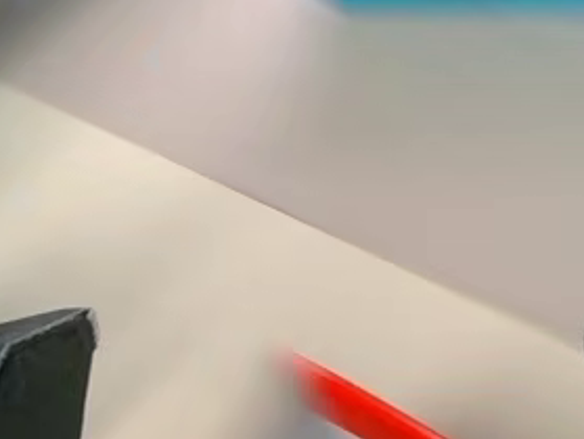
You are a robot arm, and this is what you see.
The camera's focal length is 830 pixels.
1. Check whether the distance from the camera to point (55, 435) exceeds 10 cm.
no
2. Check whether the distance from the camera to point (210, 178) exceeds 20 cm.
yes
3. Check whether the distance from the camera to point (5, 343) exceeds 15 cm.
no
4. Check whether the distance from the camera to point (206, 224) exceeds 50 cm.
no
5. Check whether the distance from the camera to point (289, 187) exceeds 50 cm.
no
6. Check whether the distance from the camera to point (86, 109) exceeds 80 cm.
no
